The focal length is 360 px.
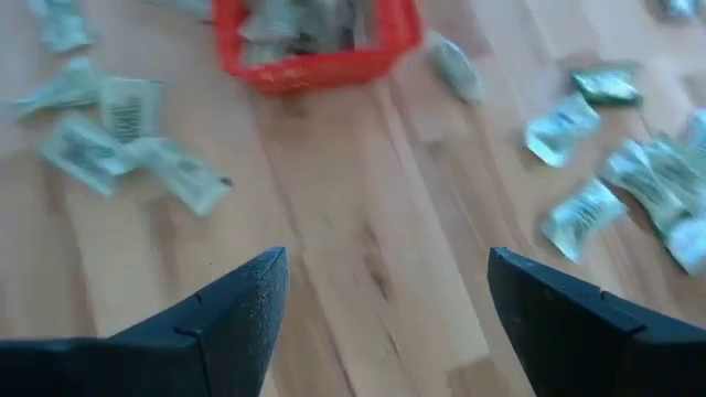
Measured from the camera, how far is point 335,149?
9.63 inches

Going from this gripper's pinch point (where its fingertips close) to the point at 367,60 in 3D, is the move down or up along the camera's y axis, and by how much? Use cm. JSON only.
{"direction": "up", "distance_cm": 10.1}

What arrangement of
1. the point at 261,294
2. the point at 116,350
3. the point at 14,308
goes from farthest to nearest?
the point at 14,308
the point at 261,294
the point at 116,350

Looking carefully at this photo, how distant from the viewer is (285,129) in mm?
244

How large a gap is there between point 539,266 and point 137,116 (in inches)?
9.86

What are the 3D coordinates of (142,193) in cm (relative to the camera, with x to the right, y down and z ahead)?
(-13.8, -0.4, 22.8)

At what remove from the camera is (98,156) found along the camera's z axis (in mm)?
224

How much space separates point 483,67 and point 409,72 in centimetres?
5.7

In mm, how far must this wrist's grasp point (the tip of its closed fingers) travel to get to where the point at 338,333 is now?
132

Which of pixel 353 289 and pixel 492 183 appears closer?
pixel 353 289

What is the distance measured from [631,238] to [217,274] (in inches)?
11.06

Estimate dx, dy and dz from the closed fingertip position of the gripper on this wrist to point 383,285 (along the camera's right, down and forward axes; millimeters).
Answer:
(5, 36, 121)

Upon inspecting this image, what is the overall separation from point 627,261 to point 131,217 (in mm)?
331

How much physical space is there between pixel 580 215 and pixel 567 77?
107mm

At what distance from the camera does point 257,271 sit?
8.7 centimetres

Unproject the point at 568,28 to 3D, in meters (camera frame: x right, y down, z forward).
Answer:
(0.165, -0.135, 0.279)

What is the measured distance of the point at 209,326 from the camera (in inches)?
2.43

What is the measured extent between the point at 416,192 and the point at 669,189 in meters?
0.181

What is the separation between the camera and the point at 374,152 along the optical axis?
0.808 feet

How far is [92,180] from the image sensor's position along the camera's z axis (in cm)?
22.1

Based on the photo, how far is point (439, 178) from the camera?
0.809 feet

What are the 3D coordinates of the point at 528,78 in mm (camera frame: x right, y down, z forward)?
(128, -91, 267)

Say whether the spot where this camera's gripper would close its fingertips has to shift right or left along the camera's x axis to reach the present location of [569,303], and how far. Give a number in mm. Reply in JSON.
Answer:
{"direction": "right", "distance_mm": 32}

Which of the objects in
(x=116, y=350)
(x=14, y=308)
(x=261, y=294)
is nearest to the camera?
(x=116, y=350)

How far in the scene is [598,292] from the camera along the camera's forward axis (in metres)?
0.075

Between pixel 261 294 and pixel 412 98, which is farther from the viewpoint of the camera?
pixel 412 98

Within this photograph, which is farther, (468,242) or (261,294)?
(468,242)
